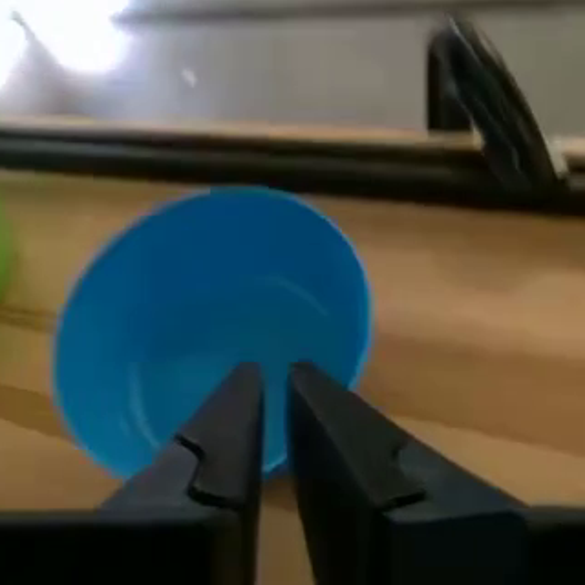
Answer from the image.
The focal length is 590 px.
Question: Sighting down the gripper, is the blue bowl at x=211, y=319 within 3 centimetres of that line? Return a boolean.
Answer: false

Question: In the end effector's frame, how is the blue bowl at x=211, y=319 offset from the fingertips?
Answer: 1.5 centimetres to the left, 4.8 centimetres down and 13.9 centimetres forward

